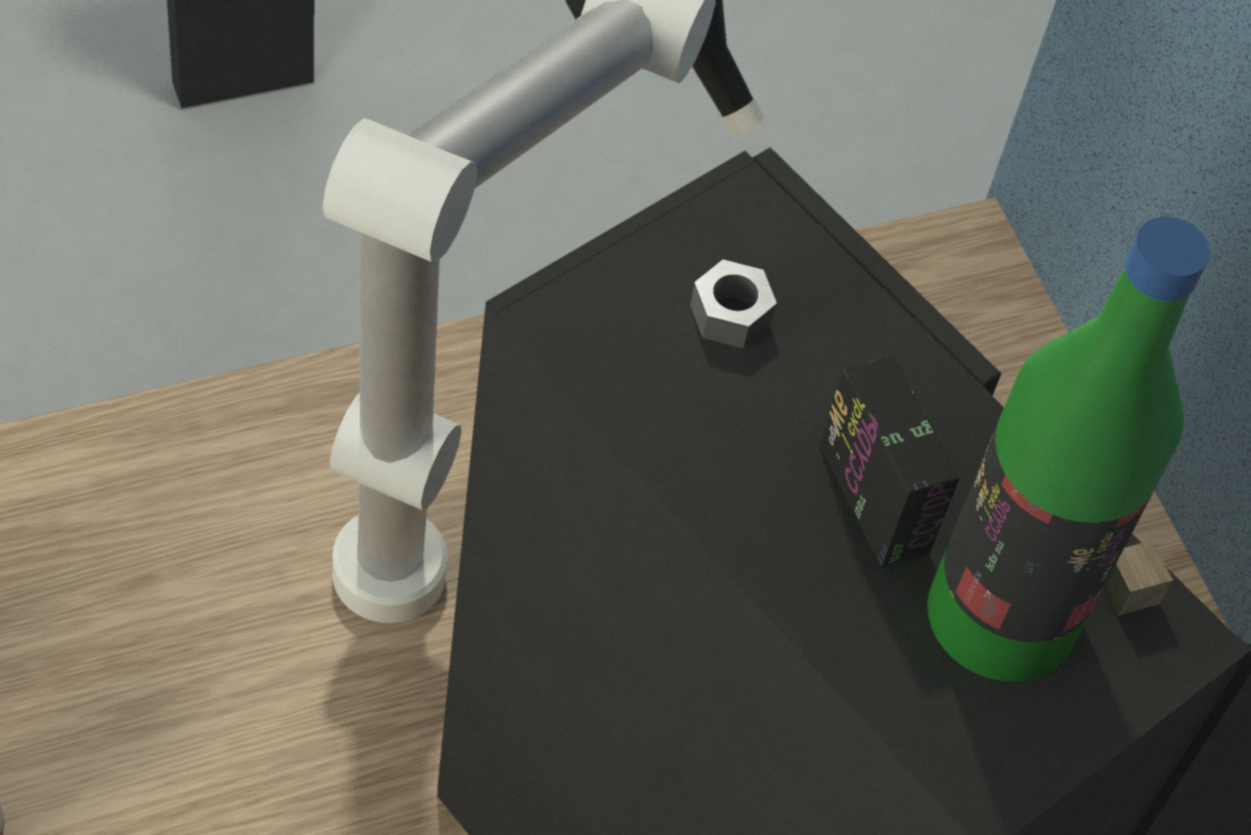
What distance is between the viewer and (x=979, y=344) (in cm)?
210.3

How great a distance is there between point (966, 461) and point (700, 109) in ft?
6.69

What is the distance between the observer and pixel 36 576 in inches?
74.37

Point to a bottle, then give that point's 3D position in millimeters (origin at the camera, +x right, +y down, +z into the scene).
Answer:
(1069,470), at (192, 23, 1090)

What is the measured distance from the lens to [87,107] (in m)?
3.20

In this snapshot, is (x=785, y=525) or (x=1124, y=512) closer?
(x=1124, y=512)

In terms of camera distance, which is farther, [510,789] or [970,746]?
[510,789]

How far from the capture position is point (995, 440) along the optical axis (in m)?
1.14

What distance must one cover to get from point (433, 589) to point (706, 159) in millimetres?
1469

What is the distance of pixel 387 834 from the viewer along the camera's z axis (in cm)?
180.3

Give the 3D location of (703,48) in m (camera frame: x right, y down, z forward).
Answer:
(0.060, -0.284, 1.948)

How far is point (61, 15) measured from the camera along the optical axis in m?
3.28

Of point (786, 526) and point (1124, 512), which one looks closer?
point (1124, 512)

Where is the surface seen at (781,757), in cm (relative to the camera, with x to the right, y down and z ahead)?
(8.1, 17.7, 131.8)

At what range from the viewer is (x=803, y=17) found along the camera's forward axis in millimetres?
3415

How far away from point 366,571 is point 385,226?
45.0 centimetres

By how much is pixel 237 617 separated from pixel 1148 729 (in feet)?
2.79

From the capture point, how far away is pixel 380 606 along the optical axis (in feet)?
6.15
